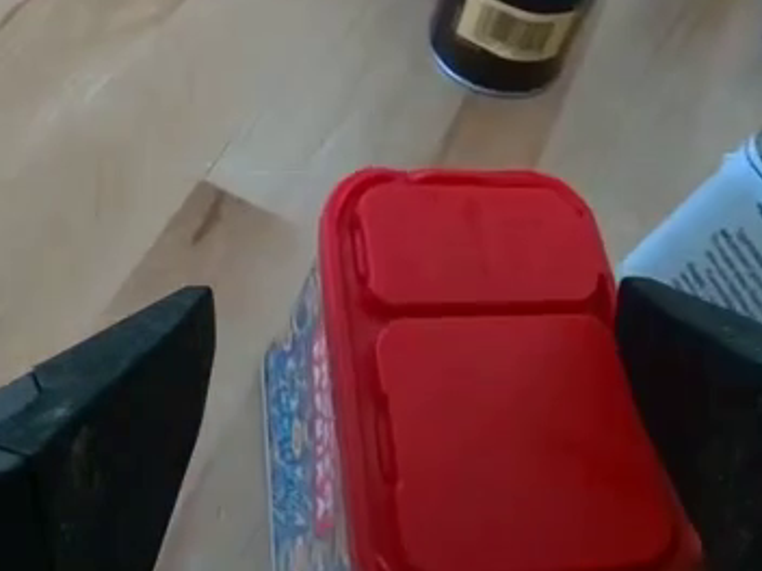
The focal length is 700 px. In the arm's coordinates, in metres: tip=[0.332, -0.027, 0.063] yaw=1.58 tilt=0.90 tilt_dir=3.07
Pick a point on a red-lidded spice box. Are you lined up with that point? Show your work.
Red-lidded spice box: pixel (479, 362)
Where the gripper would land if lowered vertically: (407, 314)
Gap right in the image ≈ 0.007 m
Gap up in the image ≈ -0.011 m
Image right, in the arm's axes = (cos(yaw), sin(yaw)) = (cos(1.58), sin(1.58)) = (-0.009, 1.000)
Image up, in the arm's axes = (-sin(yaw), cos(yaw)) = (-1.000, -0.009)
Move = gap right · image right + gap up · image up = 0.007 · (-0.009, 1.000) + (-0.011) · (-1.000, -0.009) = (0.011, 0.007) m
Target = tip + move = (0.332, -0.027) + (0.011, 0.007) = (0.343, -0.020) m
Length of the move = √(0.011² + 0.007²) = 0.013 m
Lined up (within 0.02 m)? 0.013 < 0.02, so yes
